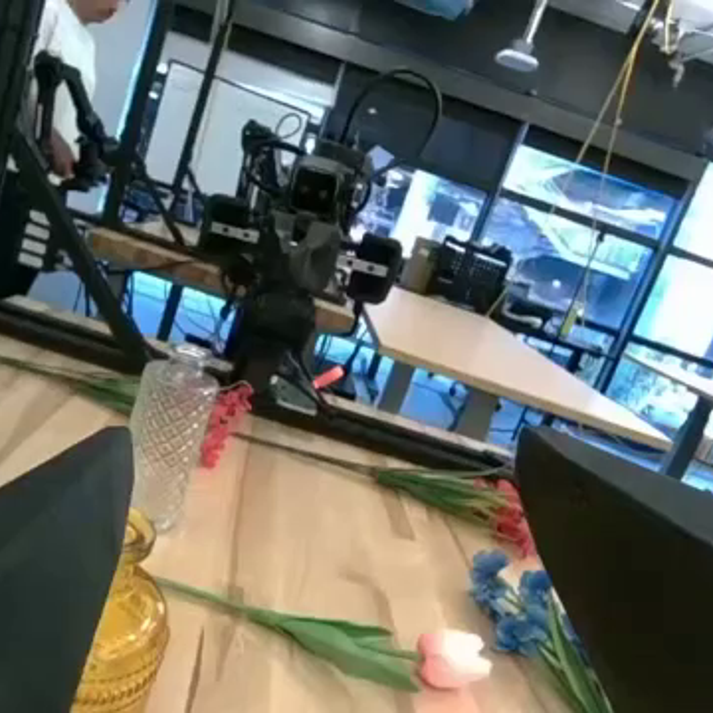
1. If the robot picked up the yellow vase at (131, 636) and set it down at the pink tulip at (452, 666), would the object move farther from the camera or closer to the camera?
farther
2. In the photo, do the fingertips sit to the right or to the left of the yellow vase at (131, 636)?
right
3. Compared with the yellow vase at (131, 636), which side is the pink tulip at (452, 666) on in the image, left or right?
right
